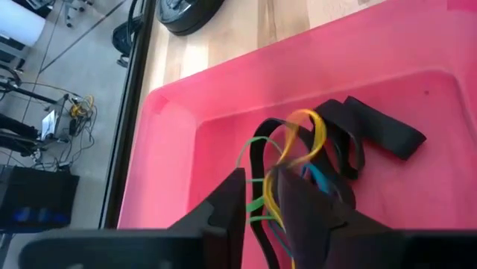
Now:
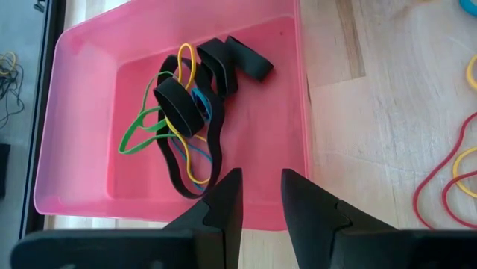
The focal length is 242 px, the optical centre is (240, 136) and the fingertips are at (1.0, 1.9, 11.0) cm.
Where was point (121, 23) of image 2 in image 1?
[208, 83]
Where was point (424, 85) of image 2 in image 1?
out of view
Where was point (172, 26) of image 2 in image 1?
[266, 84]
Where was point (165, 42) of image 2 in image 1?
[254, 101]
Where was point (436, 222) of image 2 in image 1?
out of view
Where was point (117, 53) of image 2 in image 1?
[199, 111]
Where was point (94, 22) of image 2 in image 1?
[180, 83]
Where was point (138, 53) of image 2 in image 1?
[222, 111]
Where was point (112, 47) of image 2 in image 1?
[195, 106]
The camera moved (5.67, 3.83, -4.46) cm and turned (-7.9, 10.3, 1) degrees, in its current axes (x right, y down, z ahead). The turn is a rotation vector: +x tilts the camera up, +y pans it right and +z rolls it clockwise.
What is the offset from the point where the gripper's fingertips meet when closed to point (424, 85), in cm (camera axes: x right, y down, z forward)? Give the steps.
Same point in image 1: out of view, so can't triangulate
Estimated depth: about 16.7 cm
Right of the camera: about 12.9 cm
Down from the camera: about -3.6 cm
From the fingertips = (right, down, depth) - fingertips = (12.9, -3.6, 16.7) - (1.0, 1.9, 11.0) = (11.9, -5.5, 5.7) cm
Between the fingers? no
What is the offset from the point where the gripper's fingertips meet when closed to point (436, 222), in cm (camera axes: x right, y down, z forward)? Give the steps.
Same point in image 1: out of view, so can't triangulate
Estimated depth: about 15.2 cm
Right of the camera = (x - centre x) * depth / focal length = (436 - 240) * 15.2 / 242 = 12.3 cm
Down from the camera = (y - centre y) * depth / focal length = (222 - 136) * 15.2 / 242 = 5.4 cm
From the fingertips = (right, down, depth) - fingertips = (12.3, 5.4, 15.2) - (1.0, 1.9, 11.0) = (11.3, 3.5, 4.2) cm
Between the fingers? no
